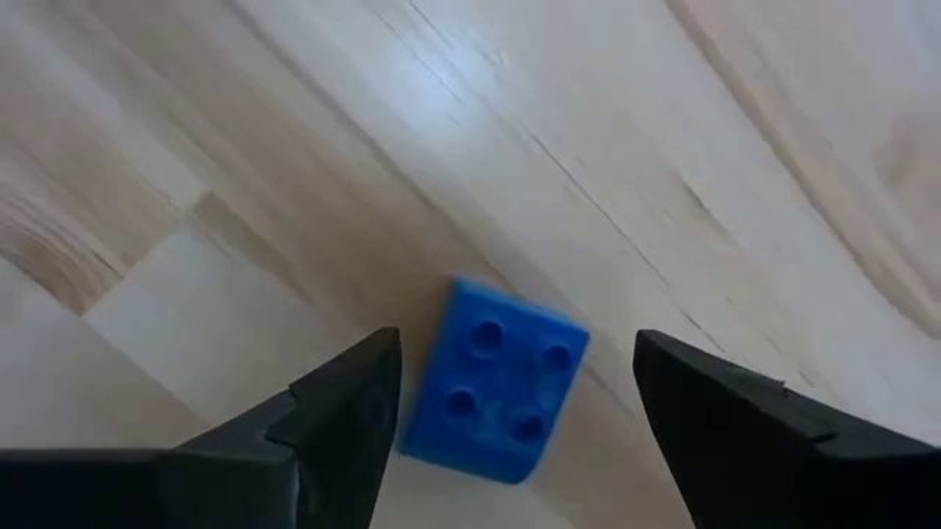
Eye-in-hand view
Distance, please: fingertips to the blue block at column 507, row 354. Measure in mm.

5 millimetres

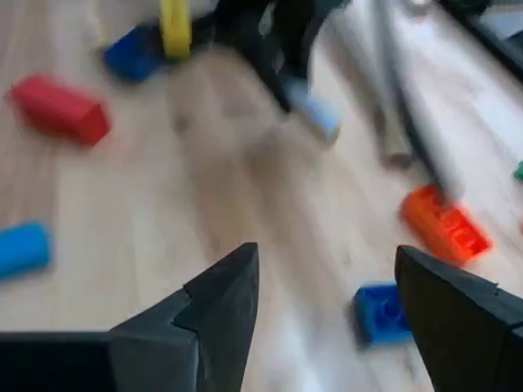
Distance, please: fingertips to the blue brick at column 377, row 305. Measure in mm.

117 millimetres

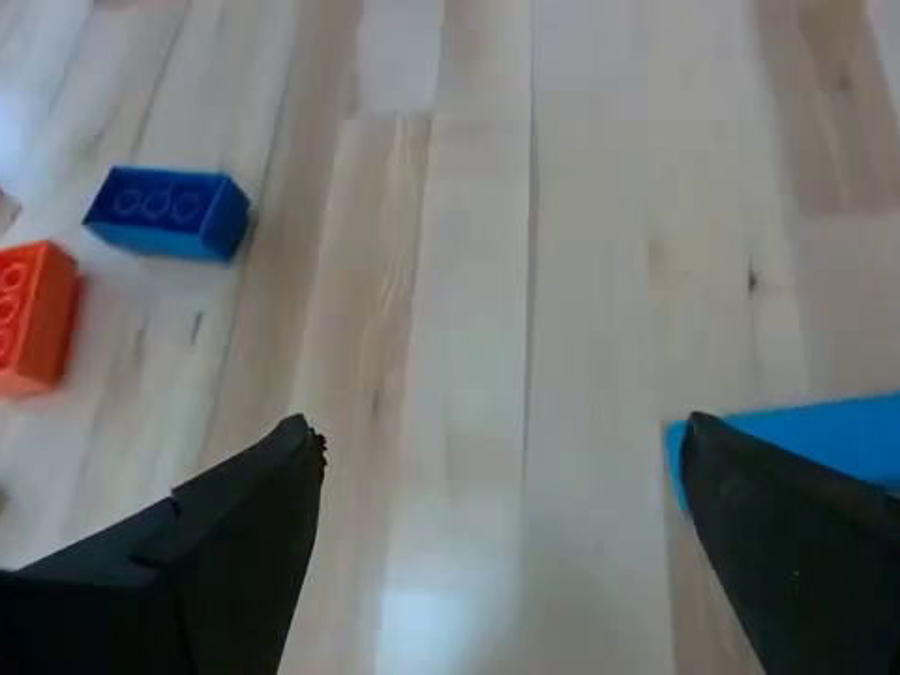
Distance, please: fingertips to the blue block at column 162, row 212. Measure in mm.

208 millimetres

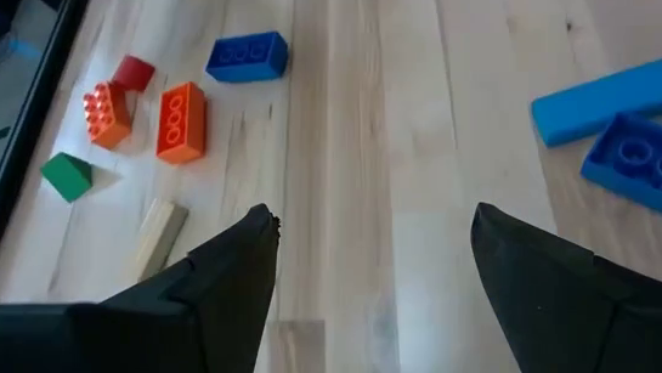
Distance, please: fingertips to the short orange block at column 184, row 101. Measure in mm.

271 millimetres

